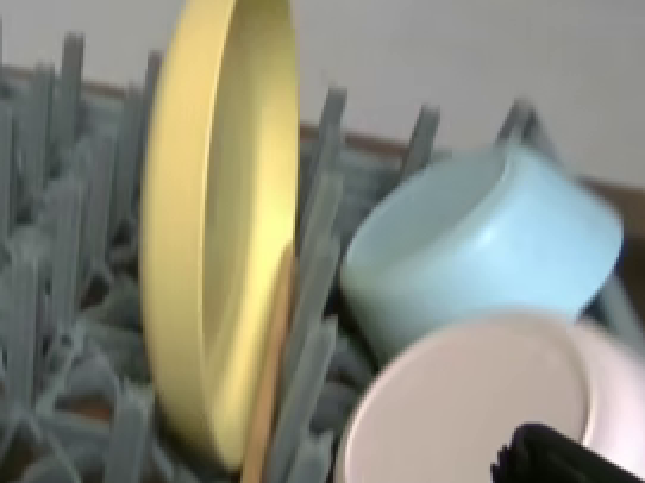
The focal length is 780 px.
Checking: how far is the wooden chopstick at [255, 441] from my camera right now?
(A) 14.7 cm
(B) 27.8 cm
B
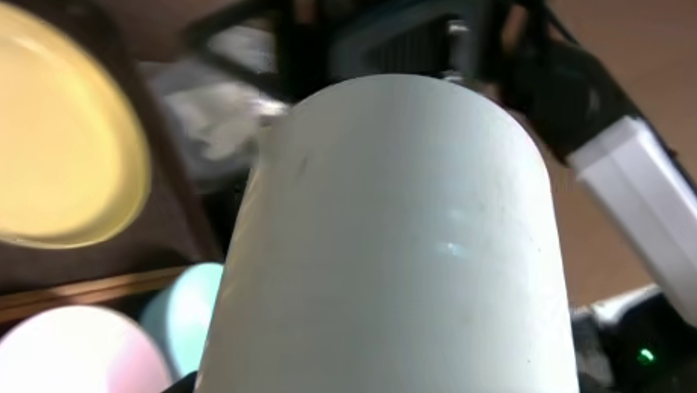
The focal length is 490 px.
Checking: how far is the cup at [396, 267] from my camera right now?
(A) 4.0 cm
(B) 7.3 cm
B
